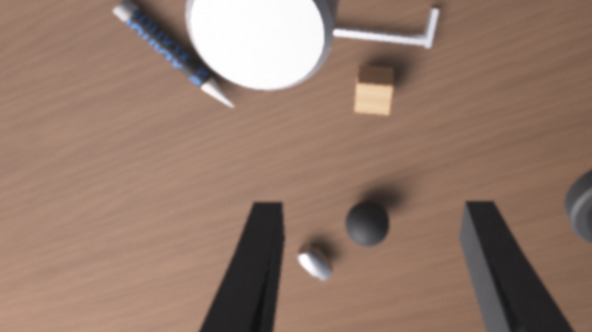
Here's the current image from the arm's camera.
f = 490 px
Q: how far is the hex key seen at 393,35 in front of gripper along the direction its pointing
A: 8.6 in
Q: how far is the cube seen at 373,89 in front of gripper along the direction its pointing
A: 8.0 in
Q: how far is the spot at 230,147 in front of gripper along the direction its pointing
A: 9.6 in
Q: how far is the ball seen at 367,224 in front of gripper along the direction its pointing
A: 8.2 in
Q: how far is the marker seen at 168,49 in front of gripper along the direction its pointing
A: 8.8 in
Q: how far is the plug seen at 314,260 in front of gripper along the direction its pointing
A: 9.1 in
